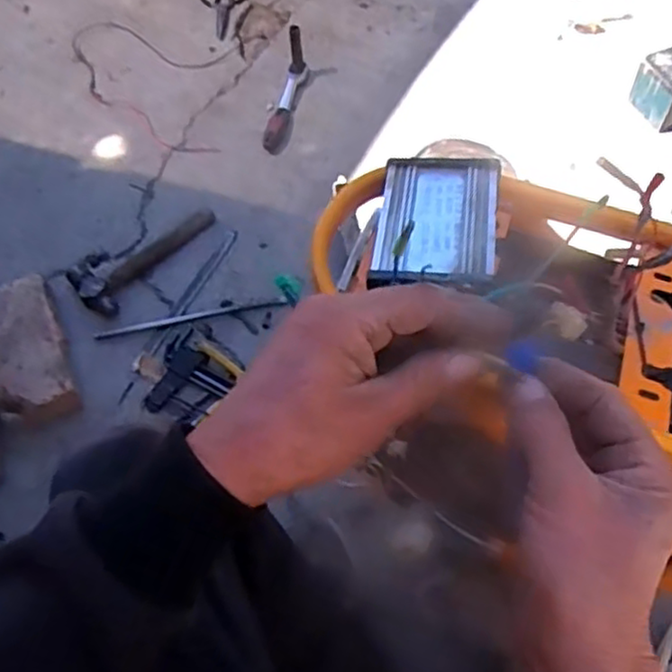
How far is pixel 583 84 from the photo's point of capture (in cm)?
130.0

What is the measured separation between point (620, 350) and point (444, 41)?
1.152 m

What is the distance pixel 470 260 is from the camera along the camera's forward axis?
387 mm

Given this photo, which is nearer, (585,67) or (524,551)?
(524,551)

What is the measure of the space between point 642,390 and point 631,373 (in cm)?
1.2

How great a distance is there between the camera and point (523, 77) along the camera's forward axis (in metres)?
1.318

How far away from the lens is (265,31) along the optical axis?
146.2cm

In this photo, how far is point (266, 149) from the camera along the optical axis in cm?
124.2

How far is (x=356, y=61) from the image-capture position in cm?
137.8

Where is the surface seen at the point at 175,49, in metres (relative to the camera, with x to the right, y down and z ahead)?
(-0.327, -0.582, 1.415)

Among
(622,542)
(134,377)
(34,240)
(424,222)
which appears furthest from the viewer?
(34,240)

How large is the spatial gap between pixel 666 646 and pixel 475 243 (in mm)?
632

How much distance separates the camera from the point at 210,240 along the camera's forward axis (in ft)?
3.732

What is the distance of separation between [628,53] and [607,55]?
0.129 ft

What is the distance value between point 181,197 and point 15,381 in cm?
42.9

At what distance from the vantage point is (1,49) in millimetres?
1441

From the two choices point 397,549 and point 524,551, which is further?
point 397,549

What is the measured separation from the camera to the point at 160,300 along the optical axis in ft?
3.551

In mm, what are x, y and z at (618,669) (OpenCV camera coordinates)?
(106, 125, 260)

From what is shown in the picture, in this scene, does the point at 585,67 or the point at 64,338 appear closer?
the point at 64,338

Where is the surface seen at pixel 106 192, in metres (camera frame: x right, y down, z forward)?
(-0.395, -0.247, 1.196)

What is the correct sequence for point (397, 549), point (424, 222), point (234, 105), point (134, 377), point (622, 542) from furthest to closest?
point (234, 105), point (134, 377), point (397, 549), point (424, 222), point (622, 542)

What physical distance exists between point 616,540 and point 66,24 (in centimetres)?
157.0
